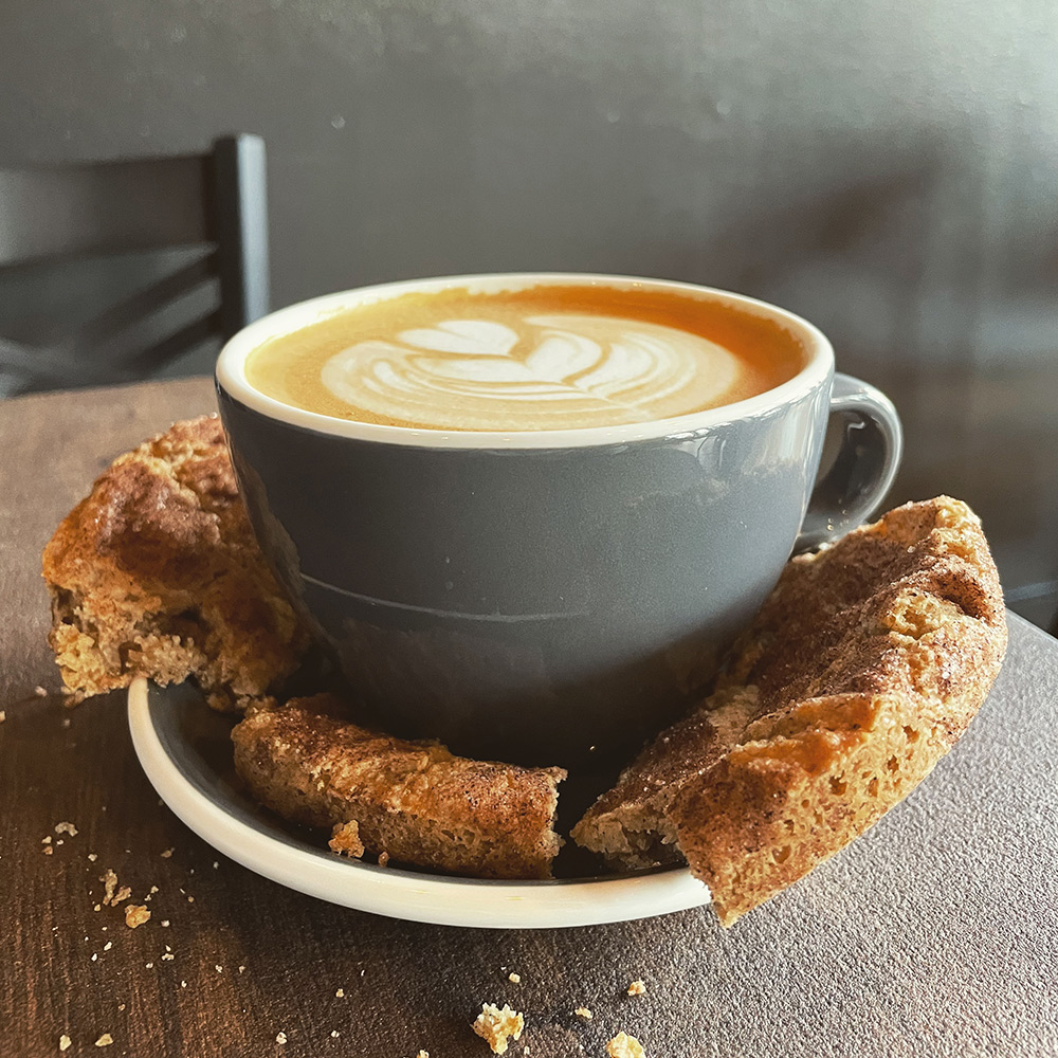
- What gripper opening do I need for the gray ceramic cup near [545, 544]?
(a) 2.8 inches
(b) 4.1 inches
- (b)
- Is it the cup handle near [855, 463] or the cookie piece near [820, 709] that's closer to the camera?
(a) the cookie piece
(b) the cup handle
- (a)
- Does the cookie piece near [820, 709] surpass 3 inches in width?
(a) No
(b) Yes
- (a)
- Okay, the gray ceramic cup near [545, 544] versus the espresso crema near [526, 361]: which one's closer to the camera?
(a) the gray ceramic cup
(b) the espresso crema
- (a)
